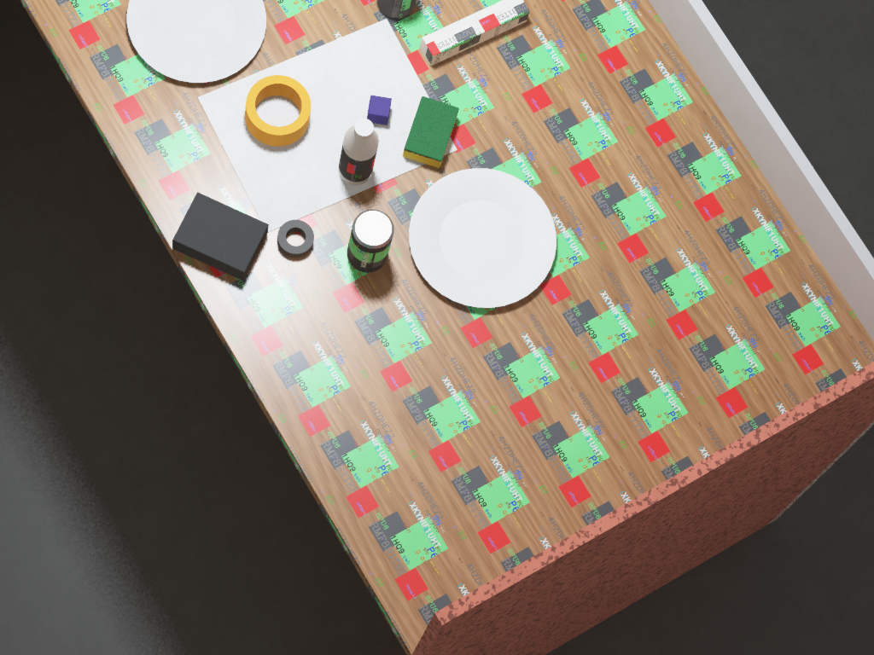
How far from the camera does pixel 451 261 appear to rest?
12.954 ft

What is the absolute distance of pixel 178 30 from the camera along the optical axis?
13.198 feet

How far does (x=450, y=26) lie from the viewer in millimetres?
4036

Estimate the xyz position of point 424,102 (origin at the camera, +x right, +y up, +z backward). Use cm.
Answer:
(-2.0, 36.9, -399.5)

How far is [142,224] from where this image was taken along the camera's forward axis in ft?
16.08

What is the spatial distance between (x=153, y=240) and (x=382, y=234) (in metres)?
1.18

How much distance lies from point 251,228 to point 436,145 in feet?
1.11

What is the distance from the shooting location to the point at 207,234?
12.719 ft

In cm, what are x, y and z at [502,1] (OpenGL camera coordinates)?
(10.9, 54.5, -406.2)

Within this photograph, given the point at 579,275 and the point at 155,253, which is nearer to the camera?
the point at 579,275

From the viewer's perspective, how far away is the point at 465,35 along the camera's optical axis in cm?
403.5

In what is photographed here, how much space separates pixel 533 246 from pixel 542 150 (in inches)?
6.84

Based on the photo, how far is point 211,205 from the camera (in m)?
3.89

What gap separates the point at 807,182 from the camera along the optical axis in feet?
12.86

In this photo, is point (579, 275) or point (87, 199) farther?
point (87, 199)

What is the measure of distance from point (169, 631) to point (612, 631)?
0.86 m
